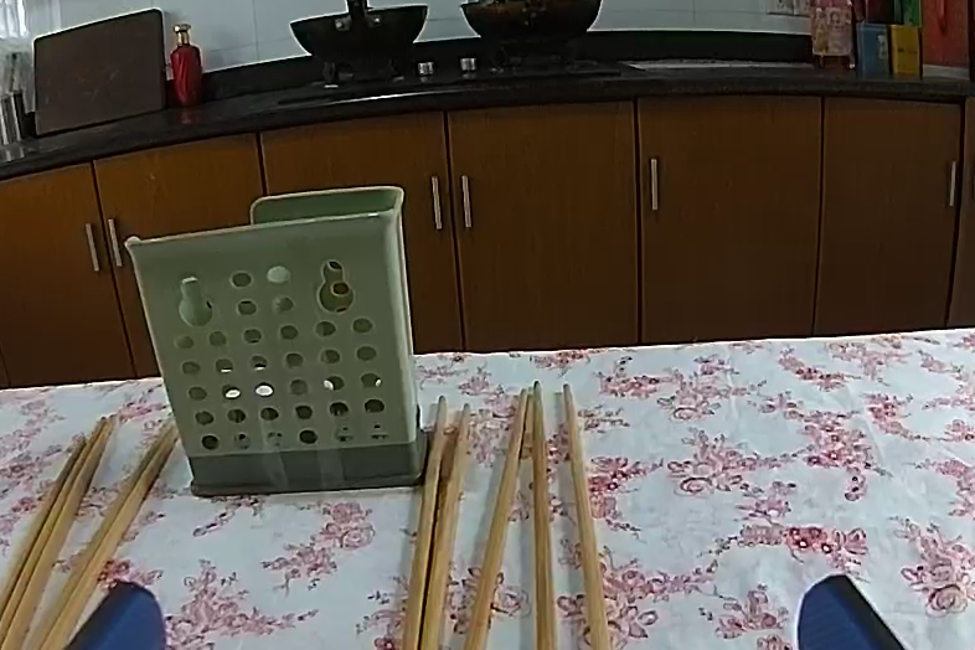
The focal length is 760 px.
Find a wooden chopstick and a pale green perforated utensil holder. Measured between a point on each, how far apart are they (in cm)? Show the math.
Wooden chopstick: at (574, 444), depth ~ 40.2 cm
Pale green perforated utensil holder: at (278, 321), depth ~ 34.4 cm
Difference in the image plane ~ 15.6 cm
Depth difference = 40.2 - 34.4 = 5.8 cm
Total distance = sqrt(difference in the image plane**2 + depth difference**2) = sqrt(15.6**2 + 5.8**2) = 16.6 cm
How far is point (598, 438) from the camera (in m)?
0.416
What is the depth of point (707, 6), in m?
1.807
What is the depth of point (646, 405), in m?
0.447
